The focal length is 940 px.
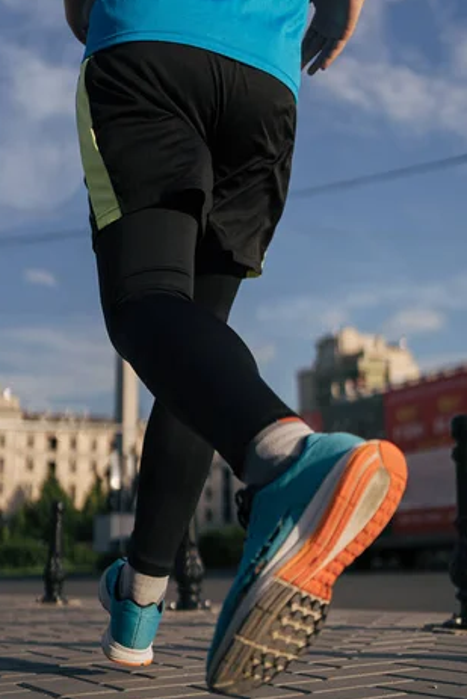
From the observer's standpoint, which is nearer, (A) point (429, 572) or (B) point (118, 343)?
(B) point (118, 343)

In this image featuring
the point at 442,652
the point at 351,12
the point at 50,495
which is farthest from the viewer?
the point at 50,495

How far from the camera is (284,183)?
2060 mm

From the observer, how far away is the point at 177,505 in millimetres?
2183

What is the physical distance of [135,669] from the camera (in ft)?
8.13

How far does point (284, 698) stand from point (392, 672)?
519 millimetres

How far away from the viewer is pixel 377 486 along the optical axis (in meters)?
1.45

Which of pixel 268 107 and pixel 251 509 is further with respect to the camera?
pixel 268 107

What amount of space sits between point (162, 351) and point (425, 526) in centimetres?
1993

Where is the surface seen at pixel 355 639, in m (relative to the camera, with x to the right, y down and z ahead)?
(0.45, 1.08, 3.52)

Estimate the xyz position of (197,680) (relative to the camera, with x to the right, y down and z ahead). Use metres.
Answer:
(-0.09, 0.80, 2.30)

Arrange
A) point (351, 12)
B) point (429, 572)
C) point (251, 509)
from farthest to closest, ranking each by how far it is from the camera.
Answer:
point (429, 572) → point (351, 12) → point (251, 509)

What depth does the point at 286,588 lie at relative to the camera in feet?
4.59

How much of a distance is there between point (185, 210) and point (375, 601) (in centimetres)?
811

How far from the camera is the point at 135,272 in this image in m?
1.68

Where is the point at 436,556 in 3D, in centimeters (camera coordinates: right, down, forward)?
(439, 449, 2050)

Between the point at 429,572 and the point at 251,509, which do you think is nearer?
the point at 251,509

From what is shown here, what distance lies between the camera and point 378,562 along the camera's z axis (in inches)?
935

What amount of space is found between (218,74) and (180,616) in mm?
4248

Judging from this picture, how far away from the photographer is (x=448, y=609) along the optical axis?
7.64 meters

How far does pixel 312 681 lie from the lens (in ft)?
7.49

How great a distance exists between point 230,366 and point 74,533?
67827 mm

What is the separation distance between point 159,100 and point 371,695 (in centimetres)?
132
